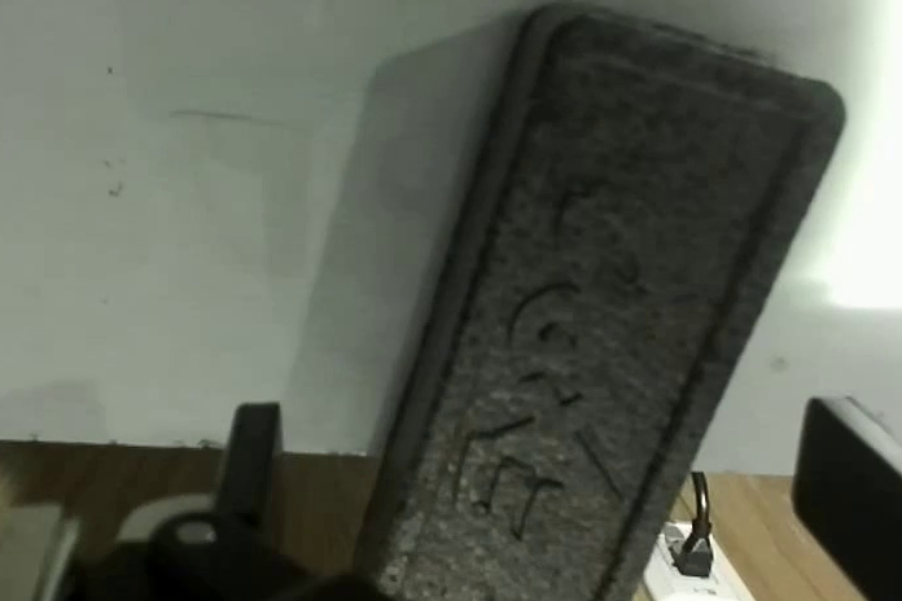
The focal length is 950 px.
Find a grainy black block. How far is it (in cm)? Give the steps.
Position in the image: (655, 153)
Endpoints: (439, 283), (722, 390)
Size in pixels = √((722 − 439)² + (390 − 283)²) = 303 px
Physical size ≈ 5.5 cm
Distance from the camera = focal length × physical size / size in pixels = 950 × 5.5 / 303 = 17.2 cm
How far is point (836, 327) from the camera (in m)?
0.190
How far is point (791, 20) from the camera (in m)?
0.173
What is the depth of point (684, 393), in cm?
17.4
